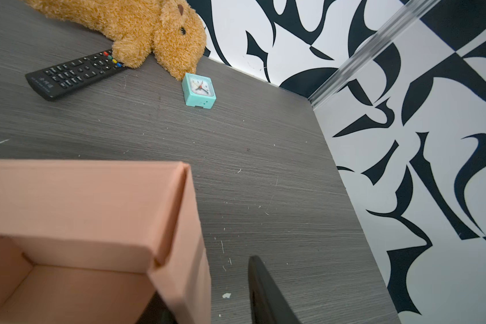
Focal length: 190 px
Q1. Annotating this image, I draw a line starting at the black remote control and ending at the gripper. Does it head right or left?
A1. right

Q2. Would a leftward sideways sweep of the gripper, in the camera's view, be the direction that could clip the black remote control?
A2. yes

